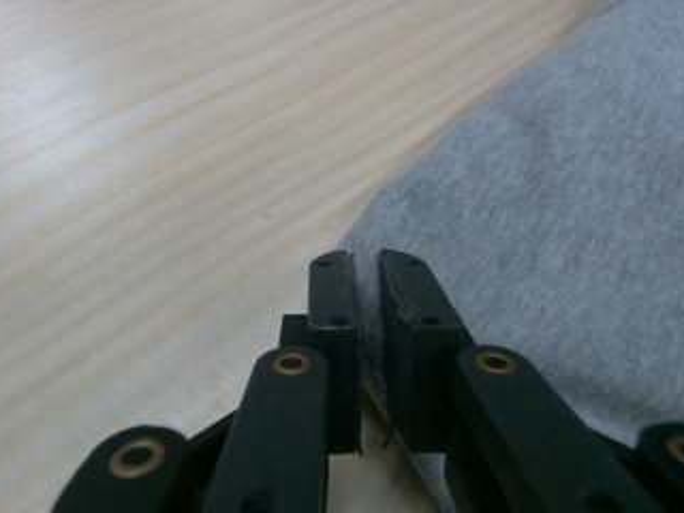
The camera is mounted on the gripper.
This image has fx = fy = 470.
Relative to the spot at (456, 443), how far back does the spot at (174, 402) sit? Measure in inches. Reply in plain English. by 1.4 inches
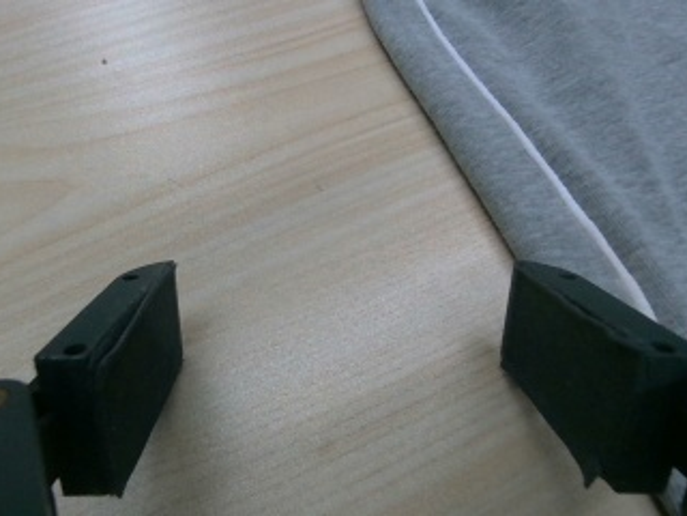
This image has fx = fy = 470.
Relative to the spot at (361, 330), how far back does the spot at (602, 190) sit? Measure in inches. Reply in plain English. by 1.1 inches
